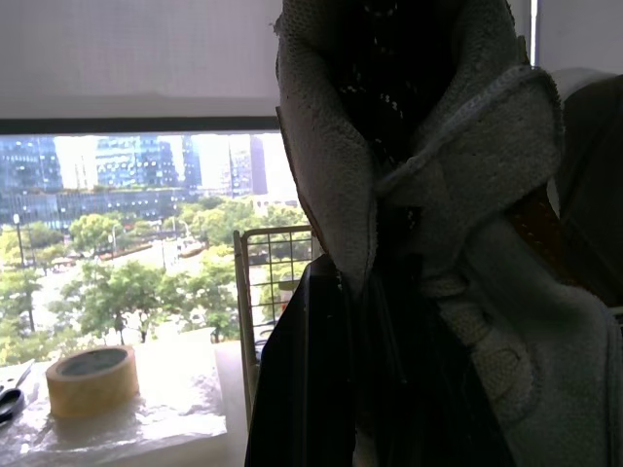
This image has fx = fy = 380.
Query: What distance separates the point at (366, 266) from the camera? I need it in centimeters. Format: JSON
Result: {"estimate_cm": 7.8}
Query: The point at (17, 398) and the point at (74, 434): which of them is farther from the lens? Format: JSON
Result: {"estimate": "point at (17, 398)"}
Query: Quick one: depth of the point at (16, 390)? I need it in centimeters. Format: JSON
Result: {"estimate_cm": 49.1}
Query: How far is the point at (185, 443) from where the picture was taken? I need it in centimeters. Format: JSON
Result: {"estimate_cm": 39.0}
